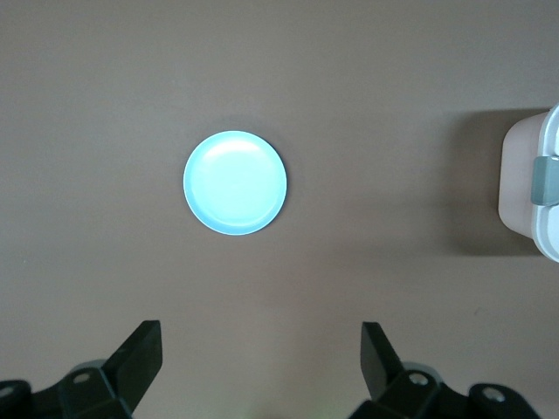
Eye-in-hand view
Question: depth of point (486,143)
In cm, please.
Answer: Roughly 58.2 cm.

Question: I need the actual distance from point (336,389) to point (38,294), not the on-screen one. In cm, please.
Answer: Looks like 62.7 cm.

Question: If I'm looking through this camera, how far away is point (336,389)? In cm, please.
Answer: It's roughly 67.3 cm from the lens.

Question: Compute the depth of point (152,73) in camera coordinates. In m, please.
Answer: Estimated at 0.593 m.

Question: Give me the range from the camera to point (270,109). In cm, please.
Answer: 59.3 cm from the camera.

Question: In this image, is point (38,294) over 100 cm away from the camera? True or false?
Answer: false

